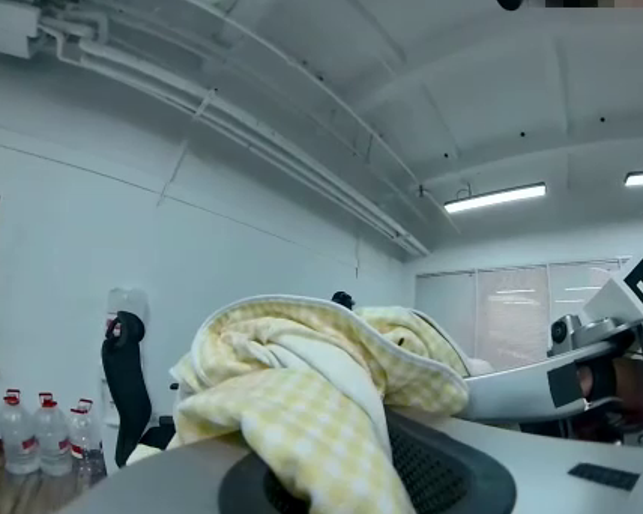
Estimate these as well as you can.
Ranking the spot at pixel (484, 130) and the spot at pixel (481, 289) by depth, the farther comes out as the spot at pixel (481, 289).
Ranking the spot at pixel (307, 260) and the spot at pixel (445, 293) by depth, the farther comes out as the spot at pixel (445, 293).
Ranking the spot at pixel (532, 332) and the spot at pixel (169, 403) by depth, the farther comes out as the spot at pixel (532, 332).
